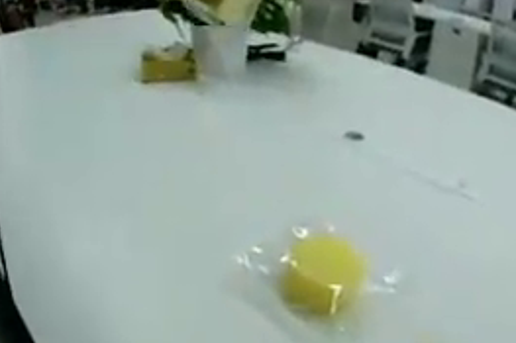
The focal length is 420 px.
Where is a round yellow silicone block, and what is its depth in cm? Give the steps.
Position in the image: (324, 279)
Edges: (288, 263), (361, 287)
Size in the image = √((361 - 288)² + (287 - 263)²) = 77 px
Actual size ≈ 7.2 cm
Depth = focal length × actual size / size in the image = 420 × 7.2 / 77 = 39.3 cm
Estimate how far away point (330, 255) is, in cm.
38.6
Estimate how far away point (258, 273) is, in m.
0.42
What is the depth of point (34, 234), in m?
0.45
